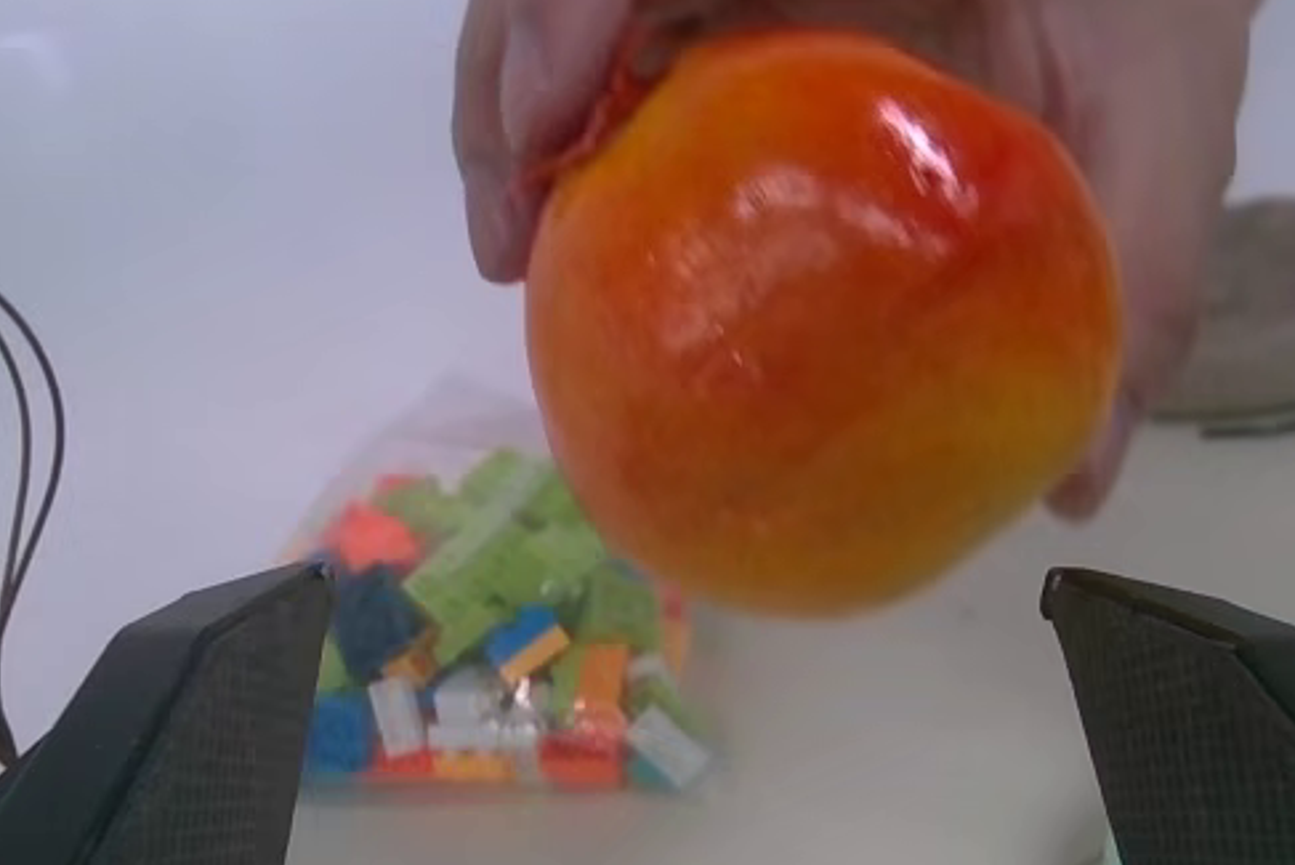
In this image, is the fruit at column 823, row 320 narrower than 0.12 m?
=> yes
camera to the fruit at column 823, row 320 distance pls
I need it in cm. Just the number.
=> 10.0
